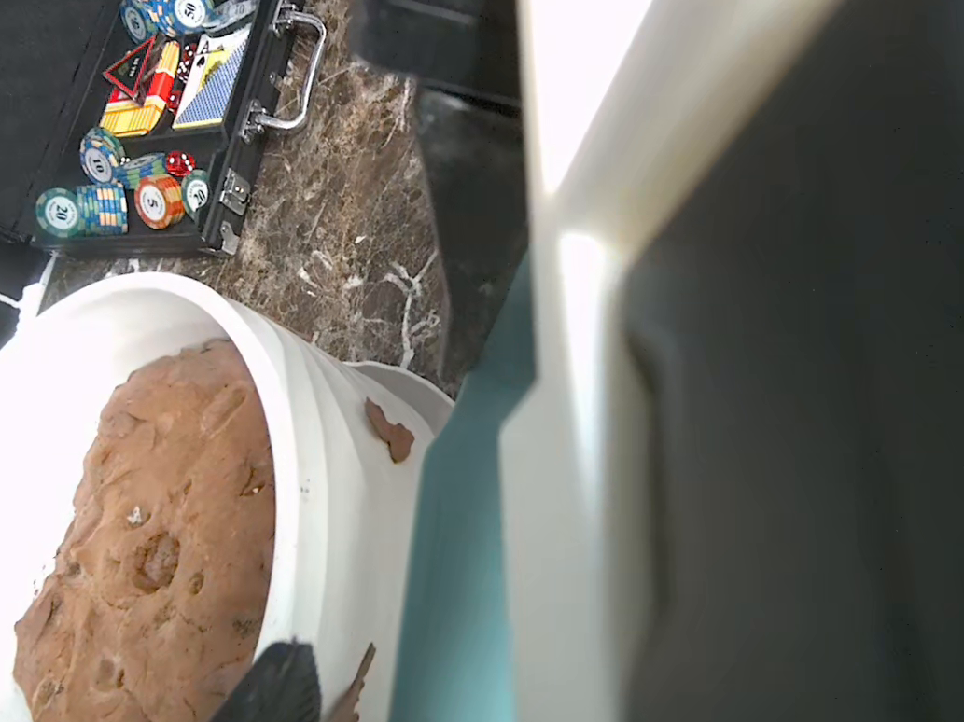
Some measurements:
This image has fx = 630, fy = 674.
> fingertips—the lumpy brown mass at (138, 631) distance, in centimeters?
Approx. 22.4 centimetres.
